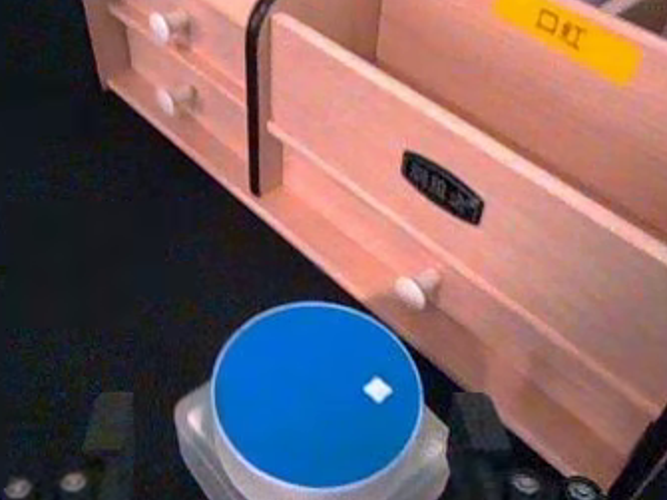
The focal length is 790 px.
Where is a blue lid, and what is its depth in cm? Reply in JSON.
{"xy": [315, 387], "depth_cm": 19.9}
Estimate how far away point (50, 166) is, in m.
0.343
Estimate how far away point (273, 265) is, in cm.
30.2
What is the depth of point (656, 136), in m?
0.232
